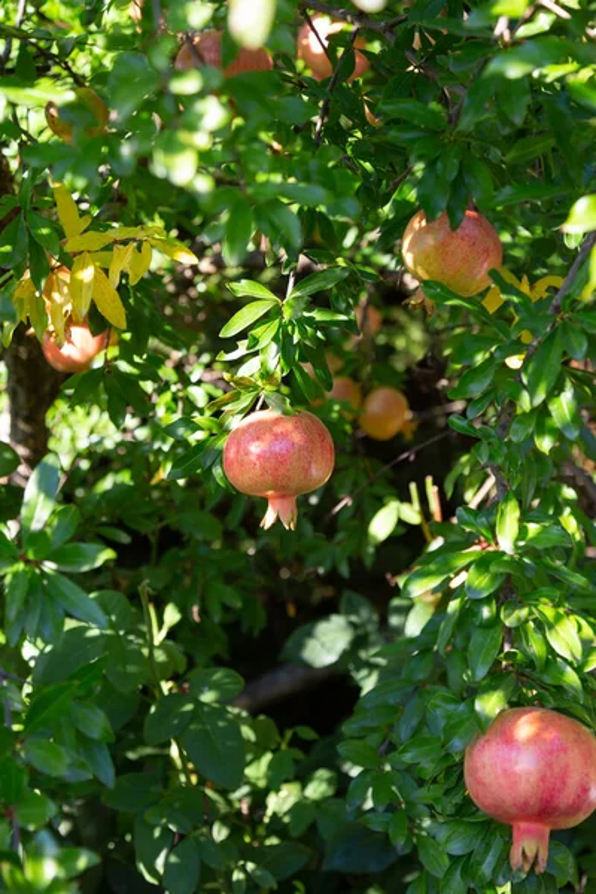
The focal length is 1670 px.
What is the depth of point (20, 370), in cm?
185.4
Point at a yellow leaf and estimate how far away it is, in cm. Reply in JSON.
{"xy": [82, 285], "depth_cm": 127.4}
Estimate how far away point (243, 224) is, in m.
1.01
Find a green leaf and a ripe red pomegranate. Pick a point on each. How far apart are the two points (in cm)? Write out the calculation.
Green leaf: at (544, 368), depth ~ 113.4 cm
Ripe red pomegranate: at (279, 461), depth ~ 122.8 cm
Gap across the image ~ 19.3 cm
Depth gap = 122.8 - 113.4 = 9.4 cm
Distance = sqrt(gap across the image**2 + depth gap**2) = sqrt(19.3**2 + 9.4**2) = 21.5 cm
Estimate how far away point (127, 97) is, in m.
1.00
